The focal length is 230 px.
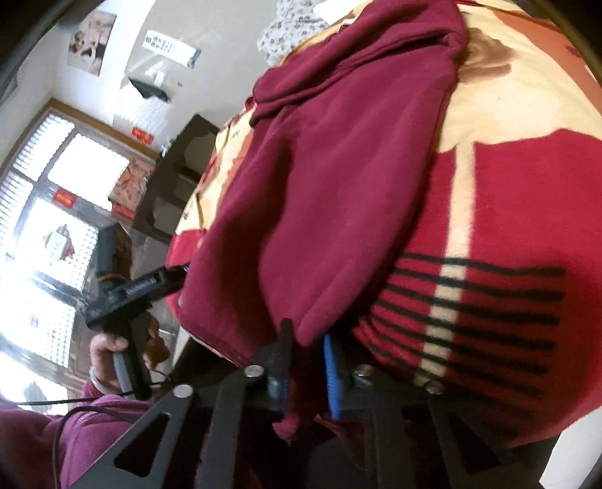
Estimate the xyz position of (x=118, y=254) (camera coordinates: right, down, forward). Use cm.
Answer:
(-20.9, -1.4, 20.3)

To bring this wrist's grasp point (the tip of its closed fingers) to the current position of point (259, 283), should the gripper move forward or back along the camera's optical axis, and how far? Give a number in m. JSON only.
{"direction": "forward", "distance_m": 0.023}

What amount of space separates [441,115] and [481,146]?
39mm

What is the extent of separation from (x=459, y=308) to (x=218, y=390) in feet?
0.31

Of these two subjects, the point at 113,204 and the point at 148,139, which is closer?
the point at 113,204

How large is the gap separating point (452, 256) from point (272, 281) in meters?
0.10

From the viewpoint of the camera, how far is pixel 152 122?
1.55 meters

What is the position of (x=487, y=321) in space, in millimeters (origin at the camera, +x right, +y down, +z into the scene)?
(68, 20, 64)

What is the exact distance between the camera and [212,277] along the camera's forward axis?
13.8 centimetres

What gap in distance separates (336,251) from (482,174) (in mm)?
84

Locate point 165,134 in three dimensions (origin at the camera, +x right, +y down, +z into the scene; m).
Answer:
(-1.344, -1.299, 1.717)

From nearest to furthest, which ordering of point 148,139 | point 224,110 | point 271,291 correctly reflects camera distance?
point 271,291 → point 224,110 → point 148,139

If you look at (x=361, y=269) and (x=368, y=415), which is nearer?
(x=368, y=415)

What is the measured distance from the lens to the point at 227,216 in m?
0.15

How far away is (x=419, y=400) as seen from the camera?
0.06 meters

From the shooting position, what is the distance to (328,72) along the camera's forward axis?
0.777ft

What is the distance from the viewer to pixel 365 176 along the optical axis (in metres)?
0.12

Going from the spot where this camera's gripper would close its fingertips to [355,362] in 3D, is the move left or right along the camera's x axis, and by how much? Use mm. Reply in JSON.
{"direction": "right", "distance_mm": 20}

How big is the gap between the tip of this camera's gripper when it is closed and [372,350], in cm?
4.5

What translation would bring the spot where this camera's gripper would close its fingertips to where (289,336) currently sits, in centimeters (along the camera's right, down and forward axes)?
(-0.7, -0.5, -2.6)

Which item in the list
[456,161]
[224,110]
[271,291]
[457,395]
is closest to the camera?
[457,395]

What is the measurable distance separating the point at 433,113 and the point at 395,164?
0.165 ft

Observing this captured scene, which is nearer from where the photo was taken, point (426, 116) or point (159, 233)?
point (426, 116)

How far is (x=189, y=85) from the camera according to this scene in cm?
121.4

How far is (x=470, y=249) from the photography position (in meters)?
0.07

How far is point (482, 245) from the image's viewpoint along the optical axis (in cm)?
7.2
